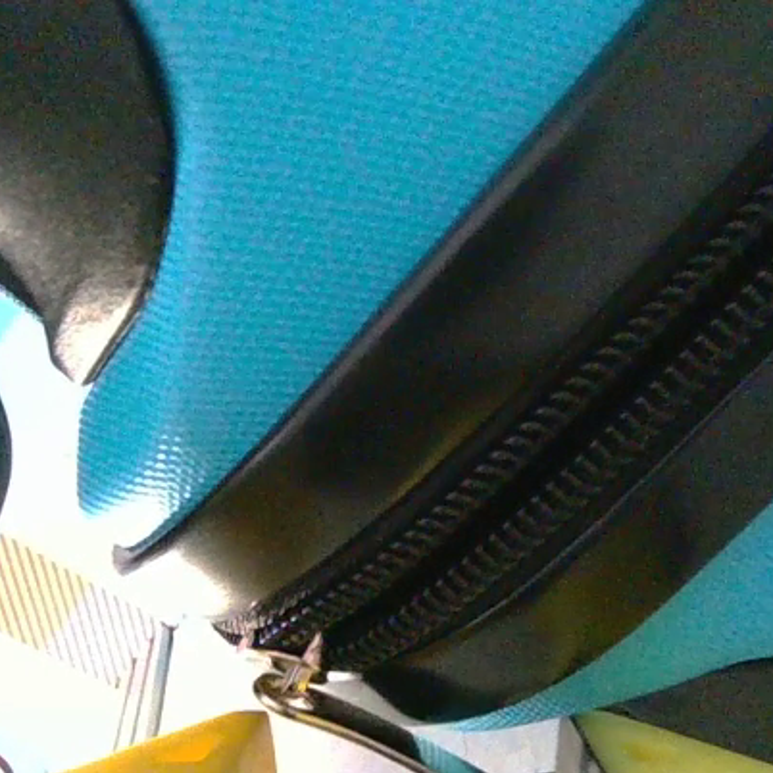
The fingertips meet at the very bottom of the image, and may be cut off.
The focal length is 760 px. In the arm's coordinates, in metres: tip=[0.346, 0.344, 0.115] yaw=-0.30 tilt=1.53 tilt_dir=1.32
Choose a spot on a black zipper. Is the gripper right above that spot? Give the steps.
Black zipper: at (679, 337)
Spot straight below the gripper: (416, 748)
Offset right in the image ≈ 0.054 m
Offset up in the image ≈ -0.009 m, ignoring height (the point only appears above the landing spot because of the viewpoint)
Image right, in the arm's axes = (cos(yaw), sin(yaw)) = (cos(-0.30), sin(-0.30)) = (0.955, -0.296)
Image up, in the arm's axes = (-sin(yaw), cos(yaw)) = (0.296, 0.955)
Move = offset right · image right + offset up · image up = 0.054 · (0.955, -0.296) + (-0.009) · (0.296, 0.955) = (0.049, -0.025) m
Target = tip + move = (0.346, 0.344) + (0.049, -0.025) = (0.395, 0.319) m
Distance to move = √(0.049² + (-0.025)²) = 0.055 m
Lined up (within 0.02 m)? 0.055 ≥ 0.02, so no
